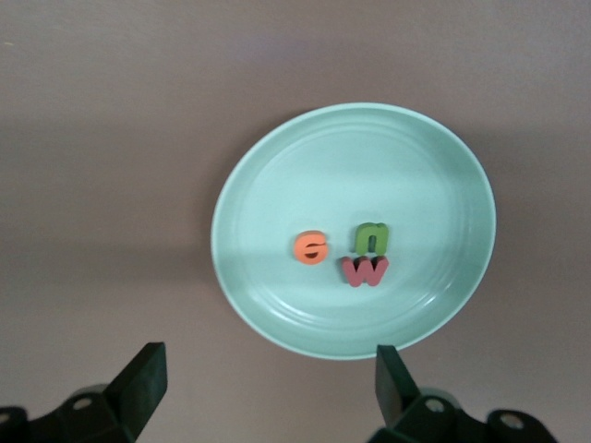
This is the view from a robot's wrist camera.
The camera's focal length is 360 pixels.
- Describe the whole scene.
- A pale green plate sits on a plain brownish-grey surface, holding three small toy letters in orange, green and reddish pink. Two black gripper fingers reach in from the bottom edge of the view.
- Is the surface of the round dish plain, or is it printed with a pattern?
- It is plain, with no printed pattern.
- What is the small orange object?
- It is a toy letter with a curved, rounded shape.
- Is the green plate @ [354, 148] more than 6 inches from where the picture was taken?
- Yes.
